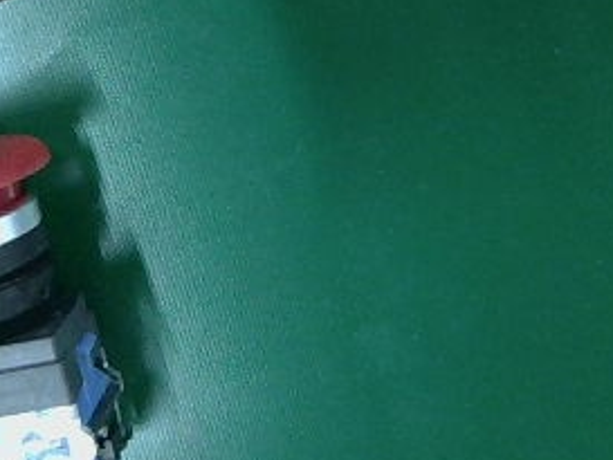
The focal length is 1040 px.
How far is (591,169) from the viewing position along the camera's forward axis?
0.751 ft

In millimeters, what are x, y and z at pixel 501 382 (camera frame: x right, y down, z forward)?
(43, 34, 240)

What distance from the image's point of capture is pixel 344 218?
233mm

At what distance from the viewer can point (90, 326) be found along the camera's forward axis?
9.10 inches

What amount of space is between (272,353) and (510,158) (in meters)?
0.069

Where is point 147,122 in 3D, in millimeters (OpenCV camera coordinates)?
(-35, -24, 229)

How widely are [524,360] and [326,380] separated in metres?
0.044

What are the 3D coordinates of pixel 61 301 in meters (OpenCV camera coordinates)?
(-0.053, 0.015, 0.226)

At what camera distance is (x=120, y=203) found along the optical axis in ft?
0.767

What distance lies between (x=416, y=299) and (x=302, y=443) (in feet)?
0.139

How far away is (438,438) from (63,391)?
0.085m

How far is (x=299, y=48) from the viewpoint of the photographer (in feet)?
0.735

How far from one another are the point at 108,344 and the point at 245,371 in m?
0.032

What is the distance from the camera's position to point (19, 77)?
0.227 meters

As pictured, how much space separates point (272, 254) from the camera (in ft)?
0.773

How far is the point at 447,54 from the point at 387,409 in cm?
8.1

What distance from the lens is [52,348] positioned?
0.211m

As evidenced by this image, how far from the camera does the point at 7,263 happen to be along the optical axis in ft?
0.707
